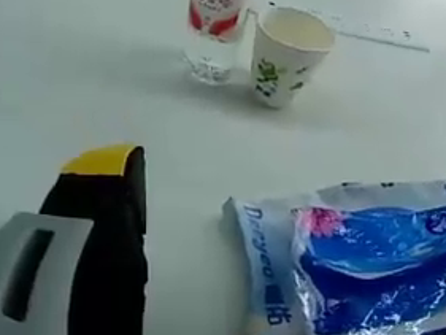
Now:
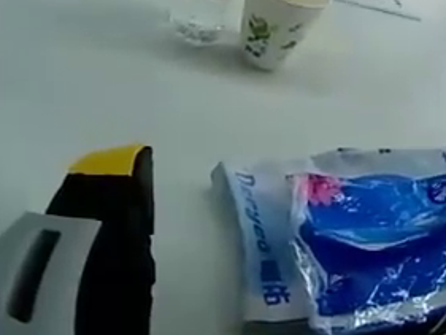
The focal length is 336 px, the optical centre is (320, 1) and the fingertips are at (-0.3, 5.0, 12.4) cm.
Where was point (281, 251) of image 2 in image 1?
[283, 278]
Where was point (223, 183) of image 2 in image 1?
[232, 216]
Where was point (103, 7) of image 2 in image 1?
[119, 46]
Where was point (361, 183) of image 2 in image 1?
[362, 216]
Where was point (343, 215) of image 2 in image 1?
[343, 245]
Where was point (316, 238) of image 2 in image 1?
[314, 268]
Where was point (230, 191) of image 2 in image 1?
[239, 223]
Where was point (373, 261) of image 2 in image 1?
[368, 288]
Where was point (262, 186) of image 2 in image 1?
[269, 219]
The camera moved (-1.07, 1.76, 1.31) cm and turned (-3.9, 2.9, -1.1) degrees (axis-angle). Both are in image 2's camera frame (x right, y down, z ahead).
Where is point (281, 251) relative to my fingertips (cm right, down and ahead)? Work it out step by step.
In image 1: (283, 278)
Lens distortion: too large to triangulate
Estimated depth ≈ 14.1 cm
Right of the camera ≈ -2.0 cm
Down from the camera ≈ 13.4 cm
Offset = (right, down, depth) − fingertips = (-2.0, 13.4, 14.1) − (-0.3, 5.0, 12.4) = (-1.7, 8.4, 1.7) cm
Would the fingertips close on that exact spot? no
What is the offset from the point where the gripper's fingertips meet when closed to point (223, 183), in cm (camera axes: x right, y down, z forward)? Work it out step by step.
In image 1: (232, 216)
Lens distortion: too large to triangulate
Estimated depth ≈ 17.1 cm
Right of the camera ≈ -5.7 cm
Down from the camera ≈ 10.8 cm
Offset = (right, down, depth) − fingertips = (-5.7, 10.8, 17.1) − (-0.3, 5.0, 12.4) = (-5.4, 5.8, 4.7) cm
Would the fingertips close on that exact spot? no
